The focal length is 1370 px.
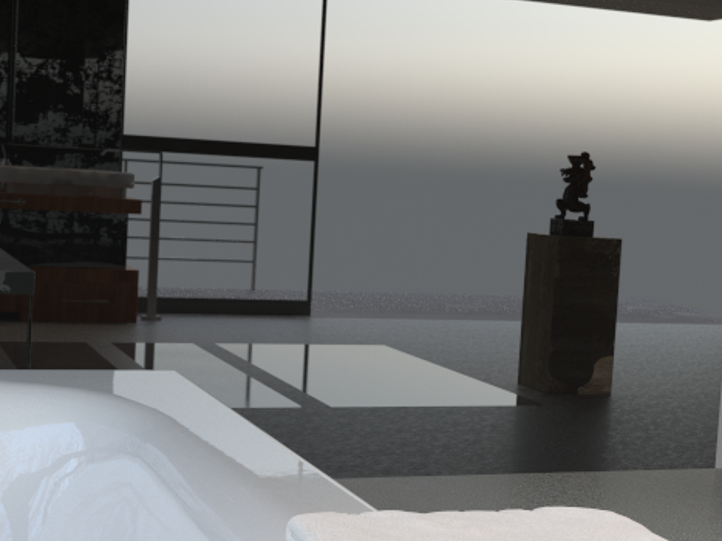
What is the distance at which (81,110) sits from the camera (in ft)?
12.3

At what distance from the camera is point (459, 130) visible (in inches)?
163

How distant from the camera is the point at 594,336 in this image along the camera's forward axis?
14.3 ft

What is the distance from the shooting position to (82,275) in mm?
3796

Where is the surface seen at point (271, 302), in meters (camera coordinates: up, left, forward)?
(-0.09, 0.26, 3.99)

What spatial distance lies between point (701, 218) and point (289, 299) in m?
1.42

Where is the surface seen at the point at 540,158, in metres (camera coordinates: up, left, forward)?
(0.35, -0.56, 4.25)

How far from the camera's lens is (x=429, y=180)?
13.5 feet

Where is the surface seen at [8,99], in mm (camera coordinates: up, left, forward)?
(457, 943, 3690)

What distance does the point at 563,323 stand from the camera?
4321mm

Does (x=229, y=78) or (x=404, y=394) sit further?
(x=404, y=394)

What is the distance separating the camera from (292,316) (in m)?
4.01

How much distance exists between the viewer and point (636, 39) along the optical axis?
433cm

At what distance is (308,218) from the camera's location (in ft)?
13.1

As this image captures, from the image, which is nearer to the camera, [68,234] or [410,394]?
[68,234]

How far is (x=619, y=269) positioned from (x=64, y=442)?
8.13ft

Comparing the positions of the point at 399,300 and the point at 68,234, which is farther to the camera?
the point at 399,300

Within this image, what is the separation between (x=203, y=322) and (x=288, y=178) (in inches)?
19.0

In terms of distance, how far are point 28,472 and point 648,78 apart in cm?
269

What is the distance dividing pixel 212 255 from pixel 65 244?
41cm

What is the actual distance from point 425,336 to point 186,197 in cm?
85
